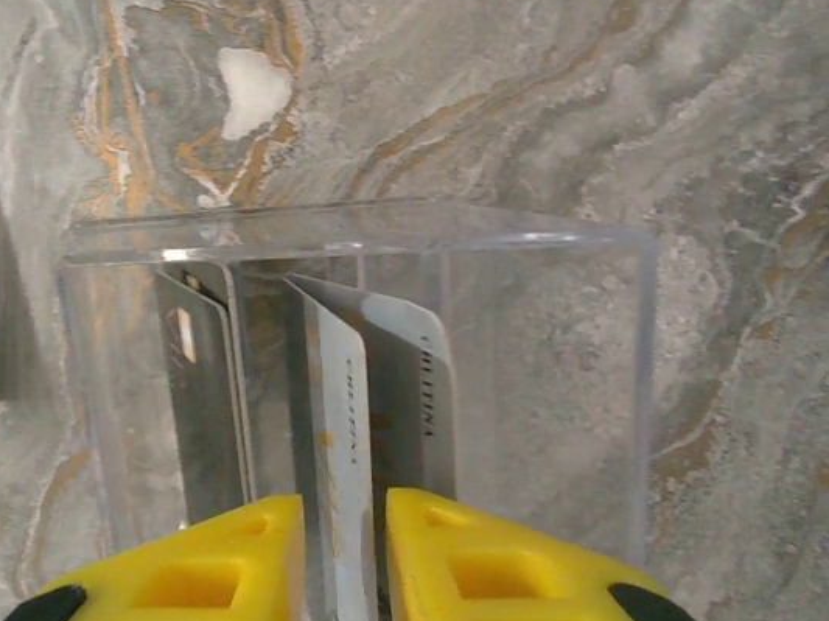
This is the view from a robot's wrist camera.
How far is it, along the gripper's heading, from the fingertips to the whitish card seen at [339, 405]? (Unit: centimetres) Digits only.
0.5
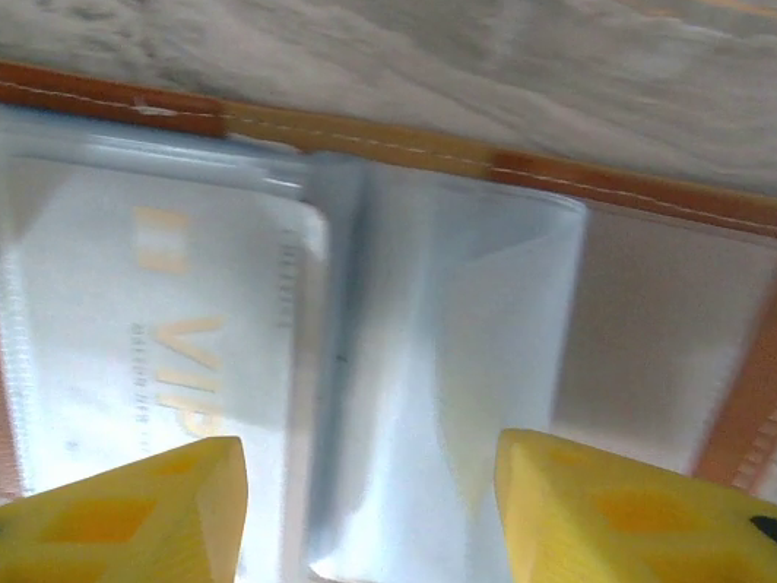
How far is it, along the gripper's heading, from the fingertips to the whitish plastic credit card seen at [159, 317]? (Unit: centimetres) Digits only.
1.7
